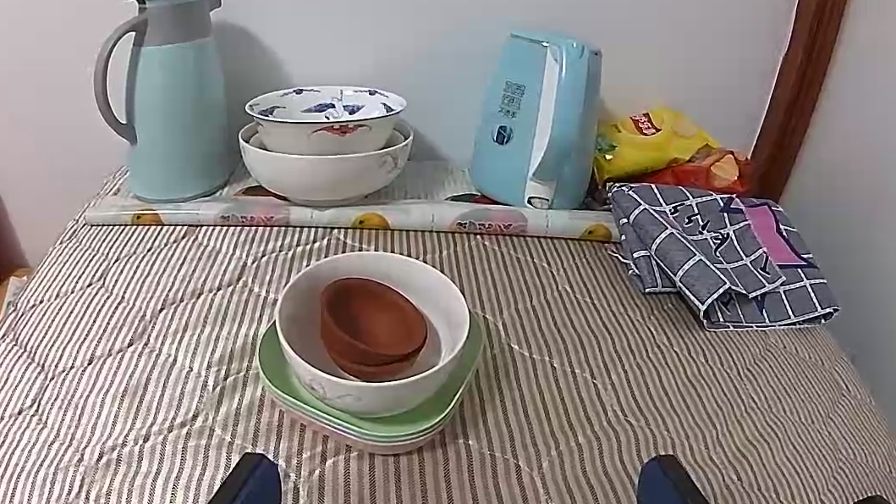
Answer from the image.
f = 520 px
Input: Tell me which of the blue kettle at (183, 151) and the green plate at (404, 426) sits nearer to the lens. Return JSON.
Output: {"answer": "green plate"}
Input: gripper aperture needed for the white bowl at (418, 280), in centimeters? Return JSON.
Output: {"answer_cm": 11.7}
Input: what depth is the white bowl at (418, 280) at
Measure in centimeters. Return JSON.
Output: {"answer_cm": 36.0}
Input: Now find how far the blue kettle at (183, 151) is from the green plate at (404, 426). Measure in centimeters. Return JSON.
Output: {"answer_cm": 41.4}
